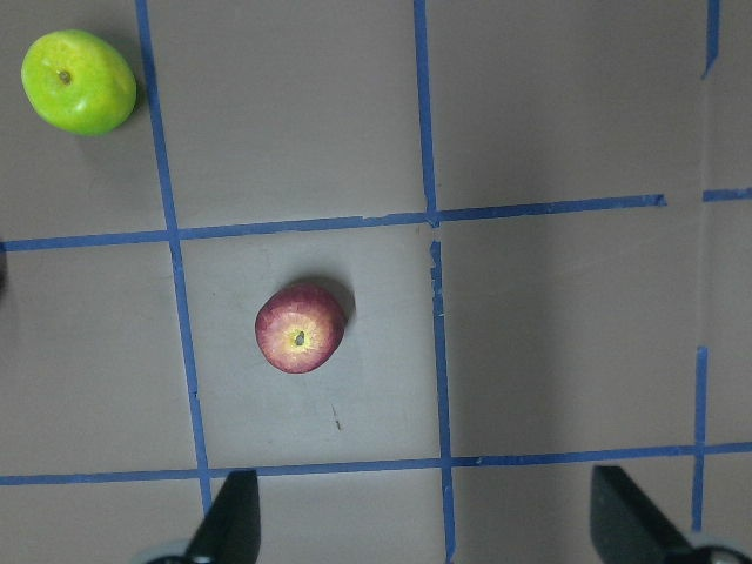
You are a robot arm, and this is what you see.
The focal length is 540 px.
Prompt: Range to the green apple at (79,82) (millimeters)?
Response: I'd say 428 mm.

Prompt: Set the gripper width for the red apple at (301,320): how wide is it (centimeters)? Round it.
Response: Somewhere near 8 cm.

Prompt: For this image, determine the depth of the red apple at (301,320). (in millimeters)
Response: The depth is 449 mm.

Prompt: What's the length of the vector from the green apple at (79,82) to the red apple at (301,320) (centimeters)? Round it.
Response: Around 26 cm.

